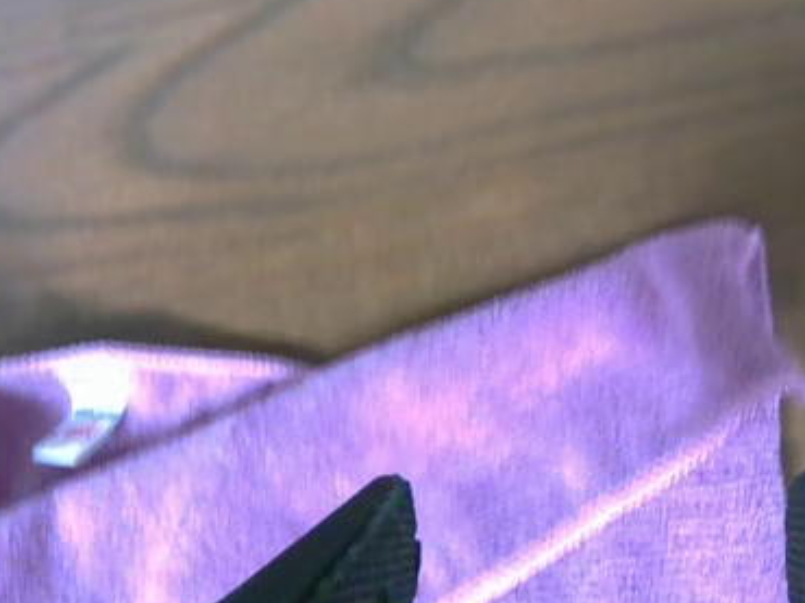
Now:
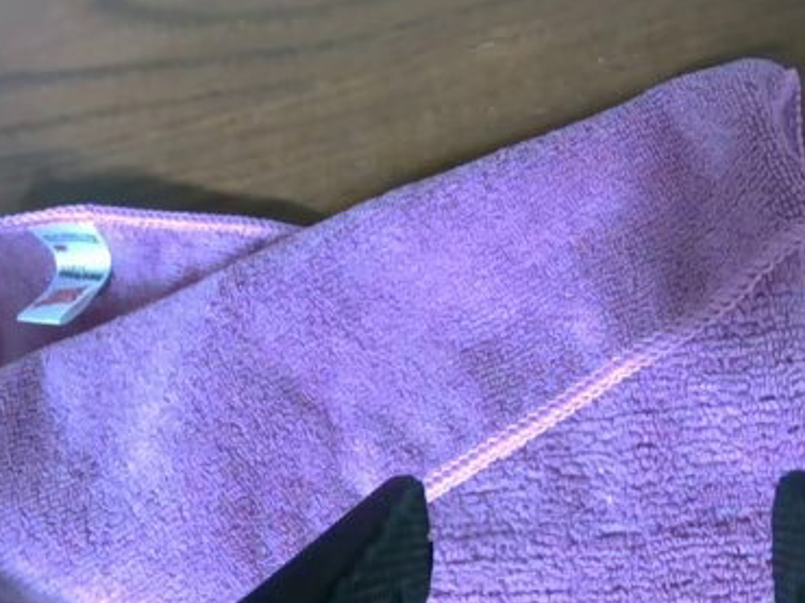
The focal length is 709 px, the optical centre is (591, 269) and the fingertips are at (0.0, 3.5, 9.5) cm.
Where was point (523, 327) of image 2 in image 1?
[515, 471]
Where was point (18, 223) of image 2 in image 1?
[43, 363]
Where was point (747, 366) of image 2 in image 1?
[721, 511]
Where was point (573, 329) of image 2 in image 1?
[561, 475]
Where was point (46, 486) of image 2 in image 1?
out of view
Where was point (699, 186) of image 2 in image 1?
[674, 343]
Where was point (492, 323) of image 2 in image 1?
[487, 466]
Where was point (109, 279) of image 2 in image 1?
[123, 419]
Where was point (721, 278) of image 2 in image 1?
[696, 425]
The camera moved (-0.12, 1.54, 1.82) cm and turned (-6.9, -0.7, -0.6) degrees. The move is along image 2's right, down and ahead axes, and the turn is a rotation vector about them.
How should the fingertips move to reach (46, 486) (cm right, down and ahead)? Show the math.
In image 1: out of view, so can't triangulate
Depth ≈ 18.8 cm
Right of the camera ≈ -14.7 cm
Down from the camera ≈ 5.9 cm
From the fingertips = (right, down, depth) − fingertips = (-14.7, 5.9, 18.8) − (0.0, 3.5, 9.5) = (-14.7, 2.4, 9.3) cm
Between the fingers? no
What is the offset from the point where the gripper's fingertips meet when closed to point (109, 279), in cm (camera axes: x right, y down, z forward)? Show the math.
In image 1: (123, 419)
Lens distortion: small
Corrected for the turn = (123, 419) rotated by (6.9, 0.7, 0.6) degrees = (142, 326)
Shift in y = 326 − 279 = 47 px
Pixels from centre = 326 − 269 = 57 px
Depth = (focal length × move down − pixels from centre × move ahead) ÷ shift = (709 × 1.54 − 57 × 1.82) ÷ 47 = (1091.86 − 103.74) ÷ 47 = 988.12 ÷ 47 = 21.0 cm
Right of the camera ≈ -14.5 cm
Down from the camera ≈ 0.3 cm
From the fingertips = (right, down, depth) − fingertips = (-14.5, 0.3, 21.0) − (0.0, 3.5, 9.5) = (-14.5, -3.2, 11.5) cm
Between the fingers? no
